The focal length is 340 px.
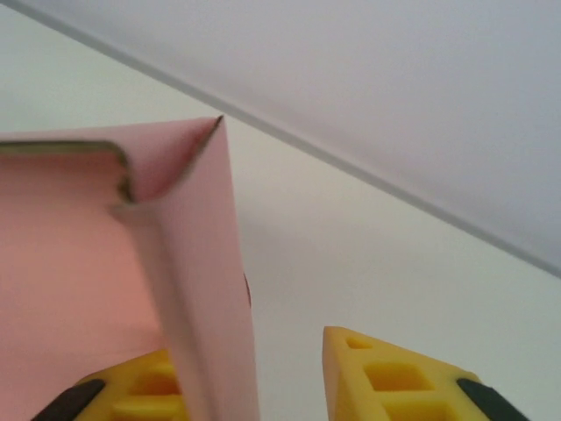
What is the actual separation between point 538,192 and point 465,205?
8.5cm

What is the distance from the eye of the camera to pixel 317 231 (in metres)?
0.381

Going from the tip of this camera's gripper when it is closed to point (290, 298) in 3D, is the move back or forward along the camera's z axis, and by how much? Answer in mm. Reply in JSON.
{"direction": "forward", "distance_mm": 227}

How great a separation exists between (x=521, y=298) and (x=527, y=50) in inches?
10.78

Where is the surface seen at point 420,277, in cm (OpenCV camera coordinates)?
(15.4, 7.5, 37.9)

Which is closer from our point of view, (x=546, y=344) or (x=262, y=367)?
(x=262, y=367)

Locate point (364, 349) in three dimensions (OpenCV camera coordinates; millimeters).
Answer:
(18, 31, 76)

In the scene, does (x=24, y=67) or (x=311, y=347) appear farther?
(x=24, y=67)

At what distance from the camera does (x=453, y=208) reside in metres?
0.482

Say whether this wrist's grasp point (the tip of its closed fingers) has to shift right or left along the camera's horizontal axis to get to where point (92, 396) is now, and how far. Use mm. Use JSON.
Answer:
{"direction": "left", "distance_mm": 34}

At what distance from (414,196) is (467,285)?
0.462ft

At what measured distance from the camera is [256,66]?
45.2cm

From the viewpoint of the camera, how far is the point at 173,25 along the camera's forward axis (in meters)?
0.455

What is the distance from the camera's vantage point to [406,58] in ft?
1.238

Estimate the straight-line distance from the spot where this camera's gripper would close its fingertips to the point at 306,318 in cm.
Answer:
22.9

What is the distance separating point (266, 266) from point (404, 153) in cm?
25.5

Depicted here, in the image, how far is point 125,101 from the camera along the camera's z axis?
16.70 inches

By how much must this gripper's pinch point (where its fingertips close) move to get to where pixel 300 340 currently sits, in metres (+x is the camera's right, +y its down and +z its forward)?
(0.015, 0.078, 0.204)

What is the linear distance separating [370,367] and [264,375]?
8.95 inches

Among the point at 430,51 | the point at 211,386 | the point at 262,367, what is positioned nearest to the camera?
the point at 211,386

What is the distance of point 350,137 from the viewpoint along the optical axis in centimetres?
47.4

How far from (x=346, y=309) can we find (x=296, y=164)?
0.194 metres

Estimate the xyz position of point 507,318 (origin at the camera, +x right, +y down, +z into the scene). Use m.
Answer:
(0.250, 0.121, 0.377)

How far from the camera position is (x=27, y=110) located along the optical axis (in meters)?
0.372

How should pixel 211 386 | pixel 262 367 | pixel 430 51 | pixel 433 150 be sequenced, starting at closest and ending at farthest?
1. pixel 211 386
2. pixel 262 367
3. pixel 430 51
4. pixel 433 150

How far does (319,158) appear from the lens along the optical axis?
467 mm

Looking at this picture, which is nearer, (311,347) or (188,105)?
(311,347)
